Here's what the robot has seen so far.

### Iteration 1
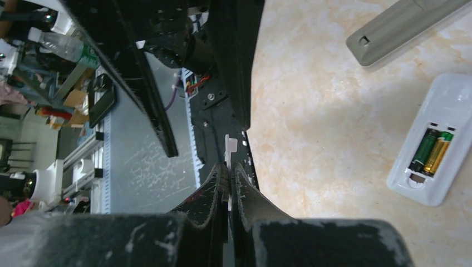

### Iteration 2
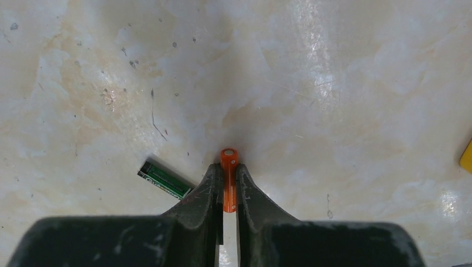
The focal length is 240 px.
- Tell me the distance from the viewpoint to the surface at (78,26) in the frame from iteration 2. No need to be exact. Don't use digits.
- Five inches
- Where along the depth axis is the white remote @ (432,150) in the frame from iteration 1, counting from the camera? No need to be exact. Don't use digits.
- Nine inches
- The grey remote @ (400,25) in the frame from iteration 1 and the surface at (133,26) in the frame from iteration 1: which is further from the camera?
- The grey remote @ (400,25) in the frame from iteration 1
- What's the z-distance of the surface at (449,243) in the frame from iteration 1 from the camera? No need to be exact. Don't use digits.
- Nine inches
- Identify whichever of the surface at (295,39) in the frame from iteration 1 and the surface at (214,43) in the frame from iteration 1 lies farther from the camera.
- The surface at (295,39) in the frame from iteration 1
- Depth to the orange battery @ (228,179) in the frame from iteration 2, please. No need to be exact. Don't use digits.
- Six inches
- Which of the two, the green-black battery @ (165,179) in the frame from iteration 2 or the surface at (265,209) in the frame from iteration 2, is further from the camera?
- The green-black battery @ (165,179) in the frame from iteration 2
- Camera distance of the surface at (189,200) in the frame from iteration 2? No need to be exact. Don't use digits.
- Three inches
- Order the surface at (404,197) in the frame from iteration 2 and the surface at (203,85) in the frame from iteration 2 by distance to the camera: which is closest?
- The surface at (203,85) in the frame from iteration 2
